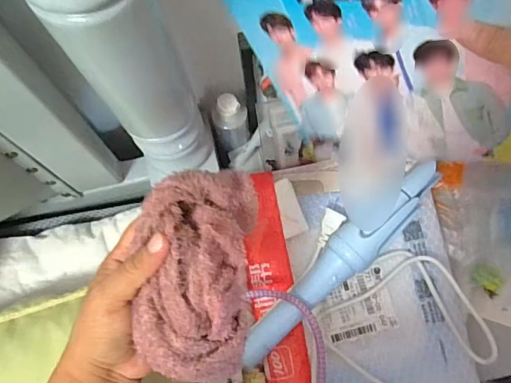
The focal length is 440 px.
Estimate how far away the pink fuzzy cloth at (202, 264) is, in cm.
31.4
